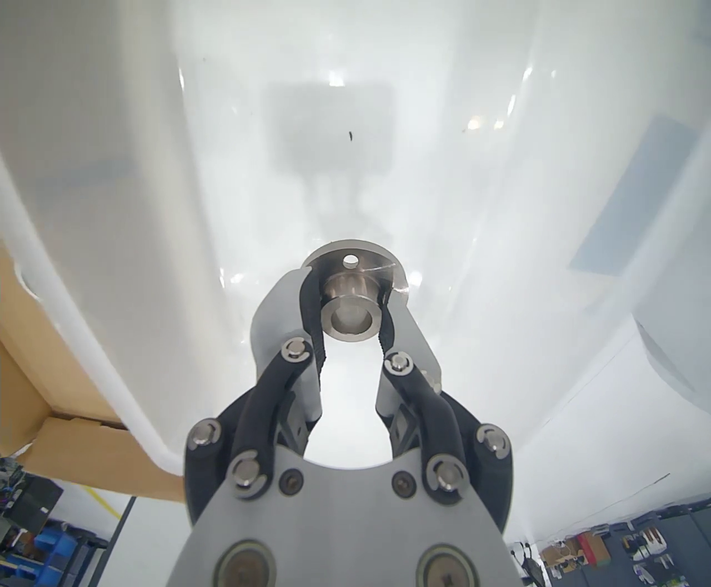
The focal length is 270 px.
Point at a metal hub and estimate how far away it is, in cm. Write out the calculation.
Location: (356, 274)
Opposite edges: (344, 240), (374, 334)
Apparent size = sqrt((374 - 344)^2 + (334 - 240)^2) = 99 px
Actual size ≈ 4.8 cm
Depth = focal length * actual size / apparent size = 270 * 4.8 / 99 = 13.1 cm
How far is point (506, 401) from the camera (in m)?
0.289
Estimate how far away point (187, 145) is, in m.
0.141
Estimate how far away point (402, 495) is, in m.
0.061
